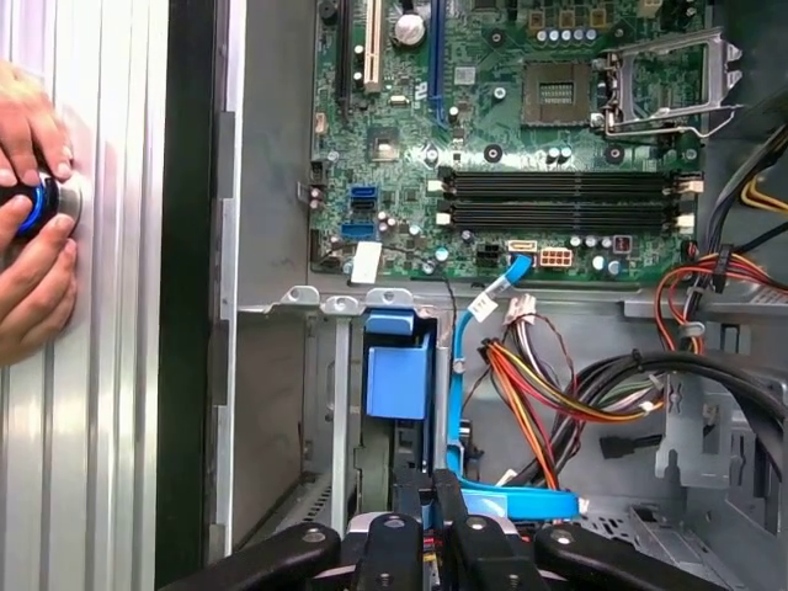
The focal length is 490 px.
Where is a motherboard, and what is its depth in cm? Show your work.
Position in the image: (488, 129)
Endpoints: (313, 136), (702, 144)
Size in the image = √((702 − 313)² + (144 − 136)²) = 389 px
True size ≈ 24.5 cm
Depth = focal length × true size ÷ size in the image = 490 × 24.5 ÷ 389 = 30.9 cm
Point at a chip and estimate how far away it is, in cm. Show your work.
Position in the image: (557, 89)
Endpoints: (523, 94), (589, 94)
Size in the image = 589 − 523 = 66 px
True size ≈ 4.0 cm
Depth = focal length × true size ÷ size in the image = 490 × 4.0 ÷ 66 = 29.7 cm
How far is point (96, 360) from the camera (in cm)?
37.4
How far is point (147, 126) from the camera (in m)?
0.367
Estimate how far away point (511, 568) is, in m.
0.091
